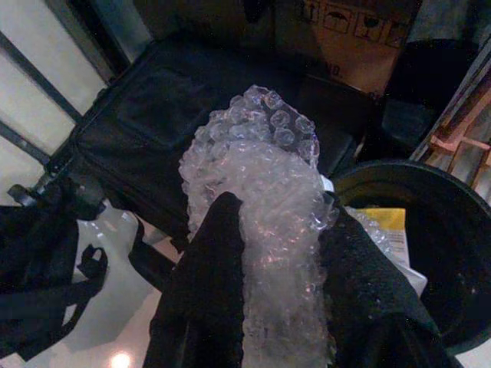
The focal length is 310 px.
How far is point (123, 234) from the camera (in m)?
0.683
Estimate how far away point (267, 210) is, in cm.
8.2
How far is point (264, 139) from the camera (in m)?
0.107
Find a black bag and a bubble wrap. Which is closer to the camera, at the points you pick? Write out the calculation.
Black bag: pixel (38, 233), depth ≈ 55.8 cm
Bubble wrap: pixel (255, 152), depth ≈ 10.3 cm
Comparison: 10.3 < 55.8
Answer: bubble wrap
